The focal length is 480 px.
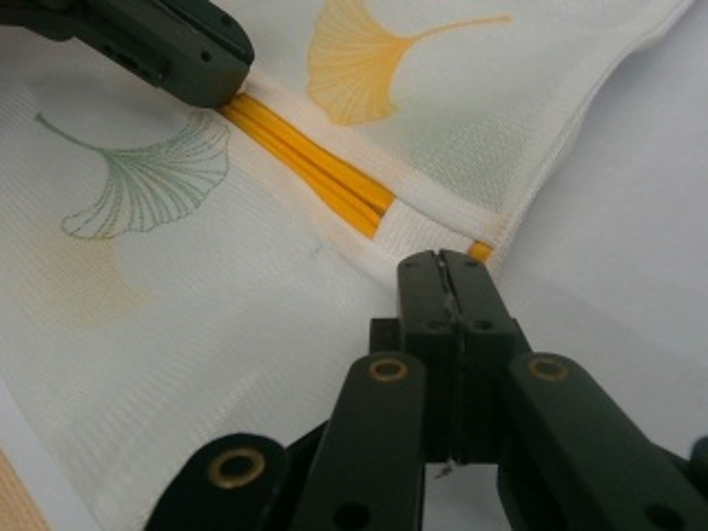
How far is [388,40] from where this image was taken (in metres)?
0.141

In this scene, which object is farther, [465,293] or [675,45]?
[675,45]

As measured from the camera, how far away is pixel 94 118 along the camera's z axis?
16.3cm

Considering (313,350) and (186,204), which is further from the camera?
(186,204)

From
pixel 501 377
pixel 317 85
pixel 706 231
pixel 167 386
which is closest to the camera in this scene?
pixel 501 377

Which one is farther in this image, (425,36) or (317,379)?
(425,36)

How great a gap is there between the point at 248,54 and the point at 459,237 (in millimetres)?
84

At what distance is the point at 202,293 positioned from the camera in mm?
127

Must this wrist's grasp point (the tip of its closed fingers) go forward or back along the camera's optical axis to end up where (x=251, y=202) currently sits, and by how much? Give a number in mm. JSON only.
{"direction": "forward", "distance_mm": 23}

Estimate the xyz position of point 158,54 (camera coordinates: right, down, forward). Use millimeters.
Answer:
(-52, -56, 132)

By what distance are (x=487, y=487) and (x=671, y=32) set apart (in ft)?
0.402

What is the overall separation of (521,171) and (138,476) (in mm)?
114

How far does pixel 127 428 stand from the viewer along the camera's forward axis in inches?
4.68

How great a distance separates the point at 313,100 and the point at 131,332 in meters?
0.080

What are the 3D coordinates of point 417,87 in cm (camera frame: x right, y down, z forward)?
(1.8, -4.9, 13.2)

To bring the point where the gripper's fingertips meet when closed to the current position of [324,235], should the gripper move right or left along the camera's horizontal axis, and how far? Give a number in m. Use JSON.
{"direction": "left", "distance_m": 0.026}

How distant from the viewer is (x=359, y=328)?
0.324ft

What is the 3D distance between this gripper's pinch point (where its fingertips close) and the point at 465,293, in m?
0.032

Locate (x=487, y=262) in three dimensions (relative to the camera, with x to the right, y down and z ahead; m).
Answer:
(0.030, -0.001, 0.104)

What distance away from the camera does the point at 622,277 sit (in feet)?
0.325

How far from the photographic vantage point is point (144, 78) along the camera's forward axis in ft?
0.449

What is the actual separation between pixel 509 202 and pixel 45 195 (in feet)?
0.455

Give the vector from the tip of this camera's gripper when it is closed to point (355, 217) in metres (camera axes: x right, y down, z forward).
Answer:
(-0.019, -0.018, 0.011)

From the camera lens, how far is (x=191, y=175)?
14.3 centimetres

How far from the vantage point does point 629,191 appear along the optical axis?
10.6cm

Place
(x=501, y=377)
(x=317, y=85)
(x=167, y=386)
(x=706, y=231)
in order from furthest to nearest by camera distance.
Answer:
(x=317, y=85)
(x=167, y=386)
(x=706, y=231)
(x=501, y=377)
